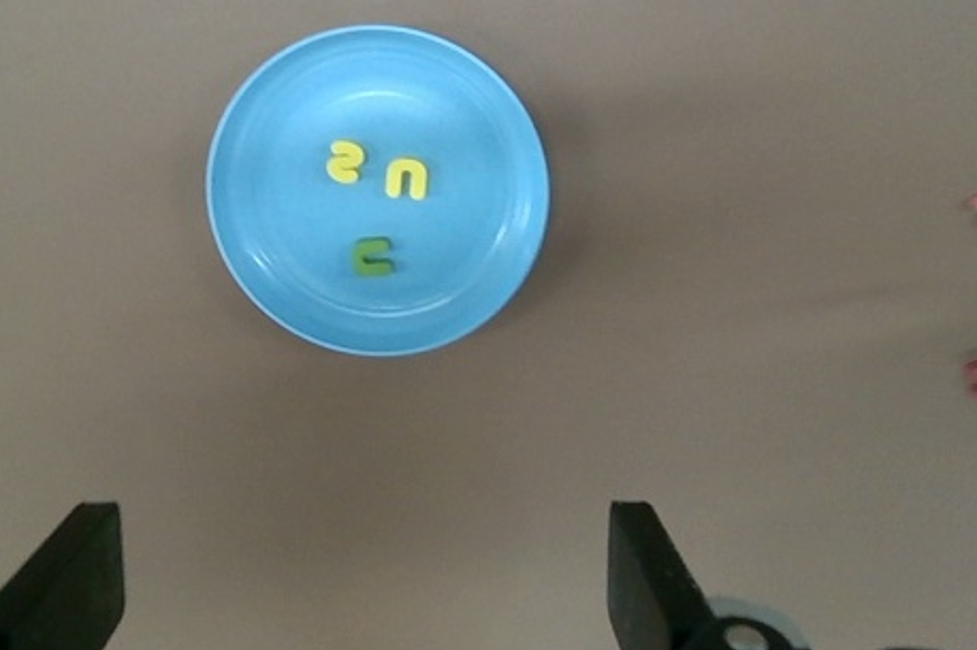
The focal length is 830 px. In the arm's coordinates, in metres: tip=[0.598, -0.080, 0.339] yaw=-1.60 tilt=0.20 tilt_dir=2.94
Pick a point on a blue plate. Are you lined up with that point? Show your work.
Blue plate: at (378, 188)
Going straight down, the gripper lands at: (421, 152)
Offset right in the picture ≈ -0.025 m
Offset up in the picture ≈ -0.021 m
Picture right, in the arm's axes = (cos(yaw), sin(yaw)) = (cos(-1.60), sin(-1.60)) = (-0.029, -1.000)
Picture up, in the arm's axes = (-sin(yaw), cos(yaw)) = (1.000, -0.029)
Move = offset right · picture right + offset up · picture up = -0.025 · (-0.029, -1.000) + (-0.021) · (1.000, -0.029) = (-0.020, 0.026) m
Target = tip + move = (0.598, -0.080) + (-0.020, 0.026) = (0.578, -0.054) m
Length of the move = √((-0.020)² + 0.026²) = 0.033 m
Lined up (within 0.02 m)? 0.033 ≥ 0.02, so no
